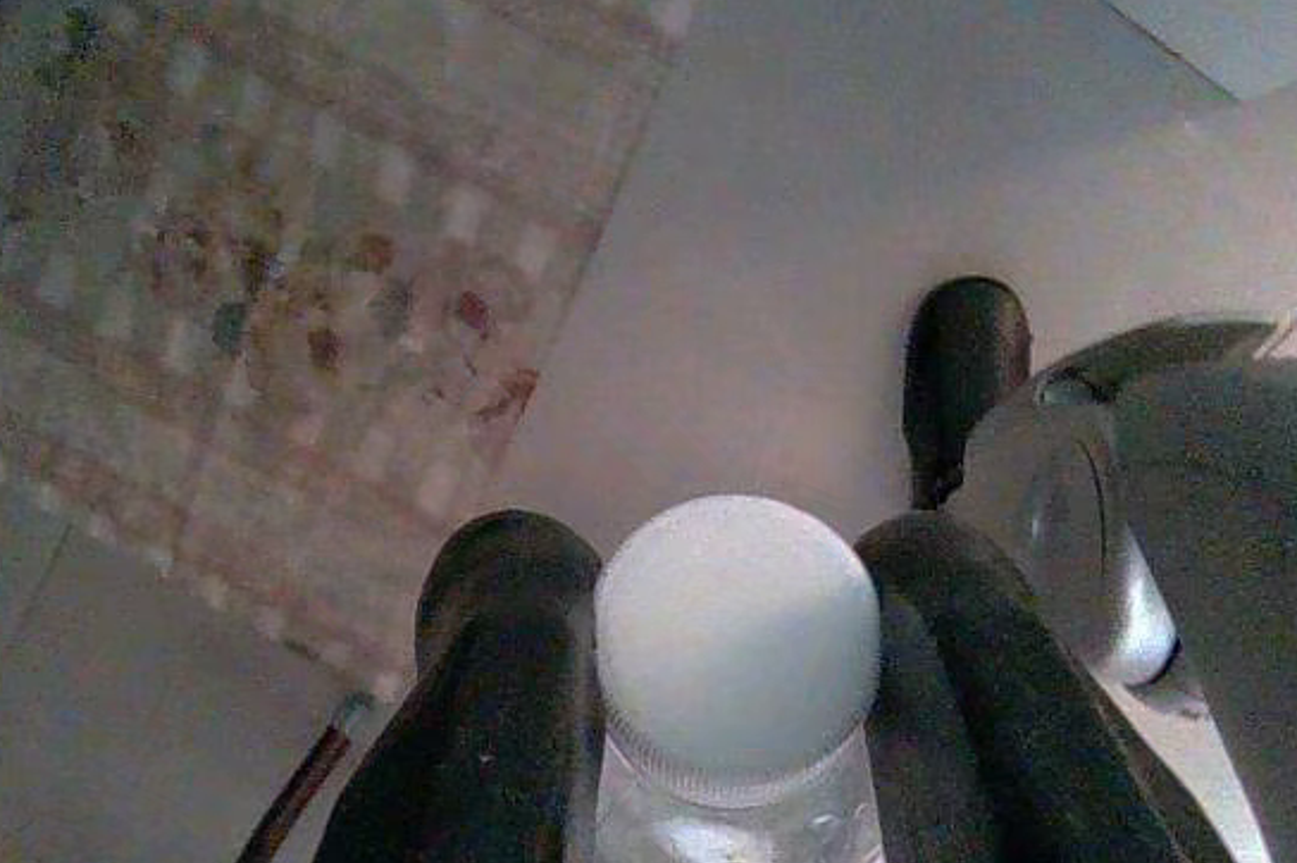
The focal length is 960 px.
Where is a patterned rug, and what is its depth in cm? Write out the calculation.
Location: (313, 196)
Endpoints: (36, 104), (558, 326)
Apparent span = √((558 - 36)² + (326 - 104)²) = 567 px
Actual span ≈ 40.8 cm
Distance from the camera = focal length × actual span / apparent span = 960 × 40.8 / 567 = 69.1 cm
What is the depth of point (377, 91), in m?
0.621
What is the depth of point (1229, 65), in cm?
49.3
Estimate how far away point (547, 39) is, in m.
0.592
